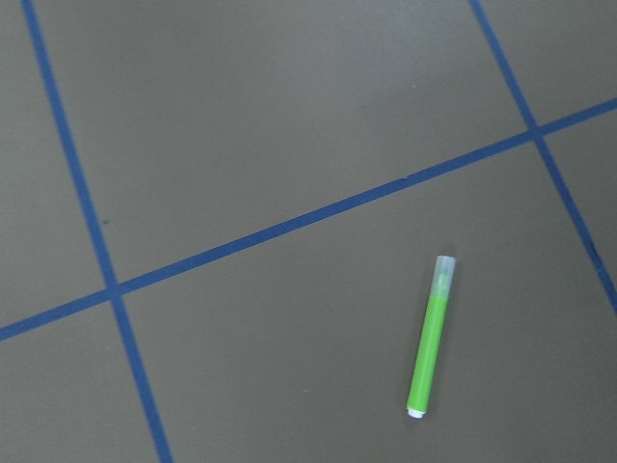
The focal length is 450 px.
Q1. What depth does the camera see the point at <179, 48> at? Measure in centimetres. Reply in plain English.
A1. From the viewpoint of this photo, the point at <179, 48> is 41.5 centimetres away.

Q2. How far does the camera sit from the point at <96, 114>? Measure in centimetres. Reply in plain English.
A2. Measured from the camera, the point at <96, 114> is 40.0 centimetres away.

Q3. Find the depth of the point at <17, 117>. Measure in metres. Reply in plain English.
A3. The point at <17, 117> has a depth from the camera of 0.396 metres.

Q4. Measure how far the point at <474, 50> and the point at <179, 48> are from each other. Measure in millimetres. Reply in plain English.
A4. Between the point at <474, 50> and the point at <179, 48>, the distance is 281 millimetres.

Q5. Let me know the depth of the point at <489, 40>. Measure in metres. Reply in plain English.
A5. The point at <489, 40> has a depth from the camera of 0.435 metres.

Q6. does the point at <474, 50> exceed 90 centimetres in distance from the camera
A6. No.

